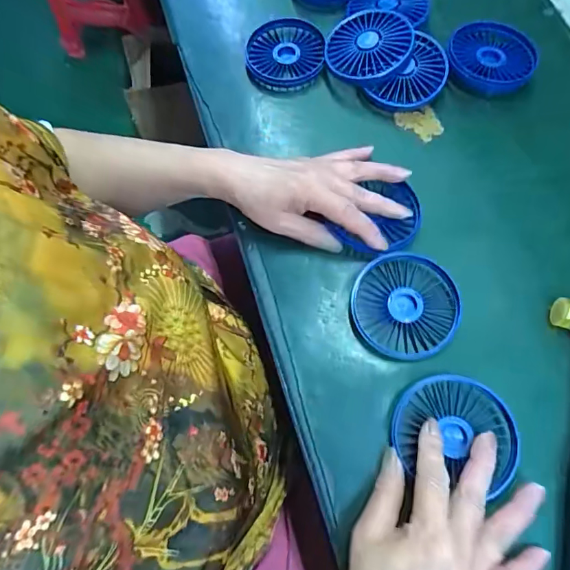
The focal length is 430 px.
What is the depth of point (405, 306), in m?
0.356
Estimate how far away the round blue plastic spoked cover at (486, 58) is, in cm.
44.9
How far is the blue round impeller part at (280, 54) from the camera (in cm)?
46.5
